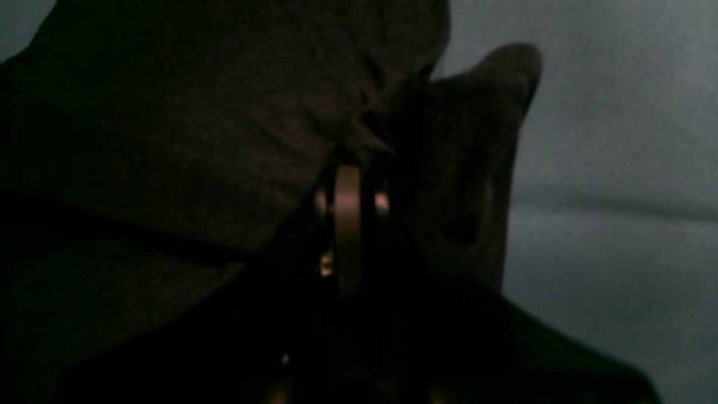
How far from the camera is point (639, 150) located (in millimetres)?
122

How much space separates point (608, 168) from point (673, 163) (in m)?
0.025

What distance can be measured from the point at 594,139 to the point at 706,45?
0.184ft

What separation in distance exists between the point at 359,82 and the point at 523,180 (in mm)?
80

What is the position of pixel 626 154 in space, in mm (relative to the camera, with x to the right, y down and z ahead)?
(107, -19, 123)

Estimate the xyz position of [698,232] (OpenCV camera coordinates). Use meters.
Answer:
(0.134, 0.012, 0.119)

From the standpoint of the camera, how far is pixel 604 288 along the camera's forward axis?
0.122m

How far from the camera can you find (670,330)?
0.118 m

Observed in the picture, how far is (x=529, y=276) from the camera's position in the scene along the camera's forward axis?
0.412ft

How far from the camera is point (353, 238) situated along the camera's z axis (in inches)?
3.76

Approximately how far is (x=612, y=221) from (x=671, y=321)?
1.74 inches

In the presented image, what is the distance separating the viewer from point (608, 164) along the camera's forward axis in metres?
0.123

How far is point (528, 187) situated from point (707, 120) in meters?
0.074

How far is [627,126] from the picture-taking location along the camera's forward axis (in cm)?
12.3

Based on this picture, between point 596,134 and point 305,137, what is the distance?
0.120 metres

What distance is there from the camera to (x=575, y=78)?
0.126 meters

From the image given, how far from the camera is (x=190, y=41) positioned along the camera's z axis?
153 mm

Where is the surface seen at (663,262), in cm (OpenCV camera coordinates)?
(12.0, 2.4, 11.9)
